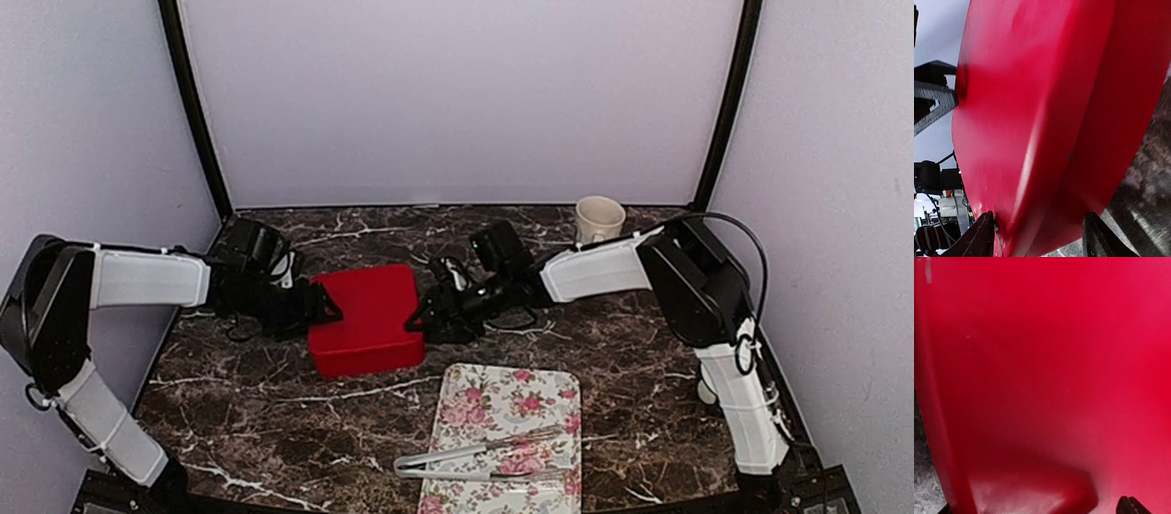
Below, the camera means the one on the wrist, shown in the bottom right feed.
how far from the box at (x=1066, y=360) are the gripper tips right now
=> 0.060 metres.
